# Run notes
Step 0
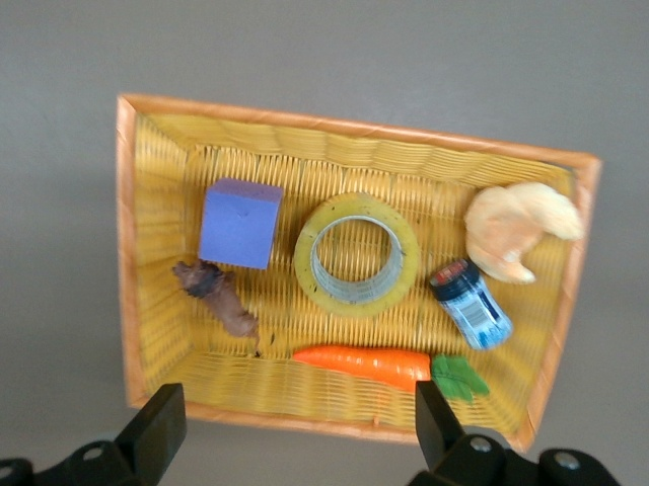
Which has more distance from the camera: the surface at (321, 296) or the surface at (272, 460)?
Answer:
Between the surface at (272, 460) and the surface at (321, 296), the object deeper in the scene is the surface at (272, 460).
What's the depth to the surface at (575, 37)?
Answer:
The range from the camera to the surface at (575, 37) is 13.9 in.
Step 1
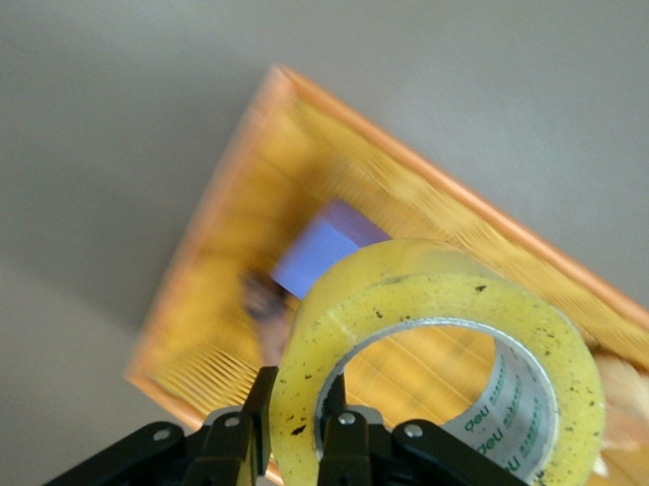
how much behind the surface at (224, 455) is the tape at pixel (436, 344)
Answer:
The additional distance from the camera to the tape at pixel (436, 344), beyond the surface at (224, 455), is 9.8 in.
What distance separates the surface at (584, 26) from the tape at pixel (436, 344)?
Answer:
The surface at (584, 26) and the tape at pixel (436, 344) sit about 10.5 in from each other.
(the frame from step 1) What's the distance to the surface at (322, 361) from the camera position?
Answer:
The camera is separated from the surface at (322, 361) by 4.9 in.
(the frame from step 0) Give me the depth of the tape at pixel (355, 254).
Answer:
Seen from the camera, the tape at pixel (355, 254) lies at a depth of 15.8 in.
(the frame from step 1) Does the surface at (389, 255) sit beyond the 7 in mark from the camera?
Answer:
no
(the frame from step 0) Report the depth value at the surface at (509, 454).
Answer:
The photo places the surface at (509, 454) at a depth of 4.2 in.
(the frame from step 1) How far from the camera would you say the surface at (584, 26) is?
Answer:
The distance from the camera to the surface at (584, 26) is 10.8 in.
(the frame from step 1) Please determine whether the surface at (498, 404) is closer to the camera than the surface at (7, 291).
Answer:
yes
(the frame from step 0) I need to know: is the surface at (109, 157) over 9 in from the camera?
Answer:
yes
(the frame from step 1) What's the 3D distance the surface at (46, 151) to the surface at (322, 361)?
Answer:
A straight line from the surface at (46, 151) to the surface at (322, 361) would be 15.0 in long.
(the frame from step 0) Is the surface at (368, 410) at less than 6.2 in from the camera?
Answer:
no
